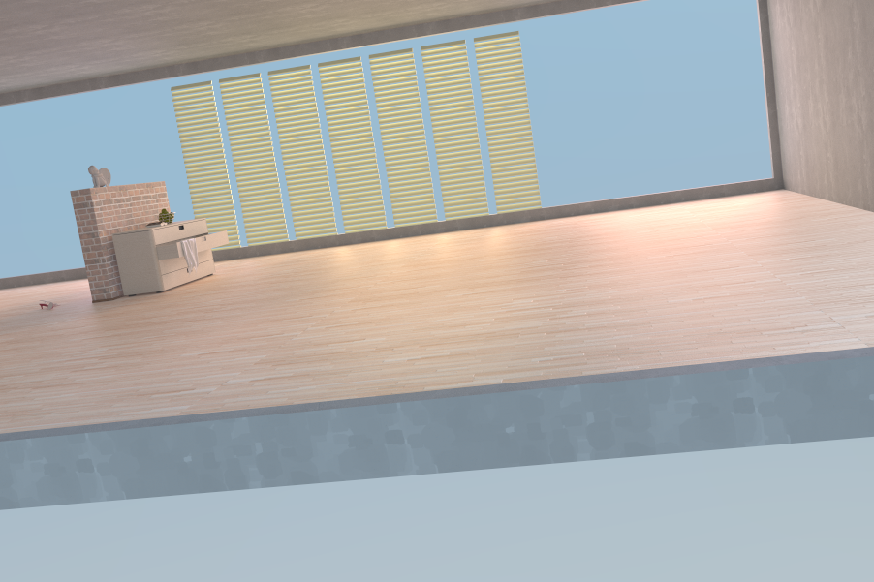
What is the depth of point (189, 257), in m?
8.216
